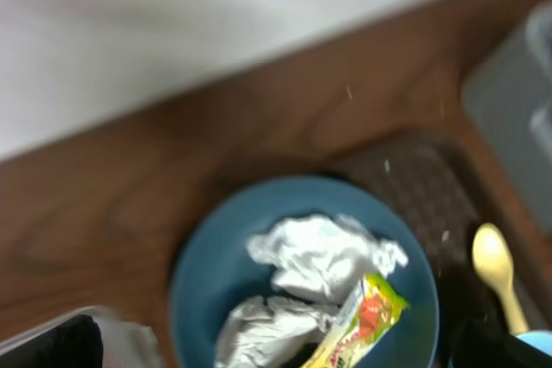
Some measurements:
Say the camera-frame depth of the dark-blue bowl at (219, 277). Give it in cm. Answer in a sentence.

The dark-blue bowl at (219, 277) has a depth from the camera of 33.1 centimetres.

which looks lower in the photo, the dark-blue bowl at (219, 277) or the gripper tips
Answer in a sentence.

The gripper tips are lower in the photo.

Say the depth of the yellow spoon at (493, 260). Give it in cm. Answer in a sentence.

The yellow spoon at (493, 260) has a depth from the camera of 34.3 centimetres.

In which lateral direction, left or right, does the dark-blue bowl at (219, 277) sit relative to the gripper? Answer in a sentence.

With respect to the fingers, the dark-blue bowl at (219, 277) is located on the left.

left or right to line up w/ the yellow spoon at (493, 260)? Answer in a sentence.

From the hand's current position, the yellow spoon at (493, 260) is to the right.

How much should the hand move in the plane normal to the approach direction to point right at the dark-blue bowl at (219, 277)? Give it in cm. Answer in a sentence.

The sideways and vertical offset from the gripper's axis to the dark-blue bowl at (219, 277) is 4.8 centimetres to the left and 13.2 centimetres down.

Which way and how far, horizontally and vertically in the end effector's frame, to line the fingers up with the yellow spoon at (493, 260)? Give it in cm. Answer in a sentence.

To center the yellow spoon at (493, 260) on the tool axis, the gripper moves 19.5 centimetres to the right and 12.6 centimetres down.

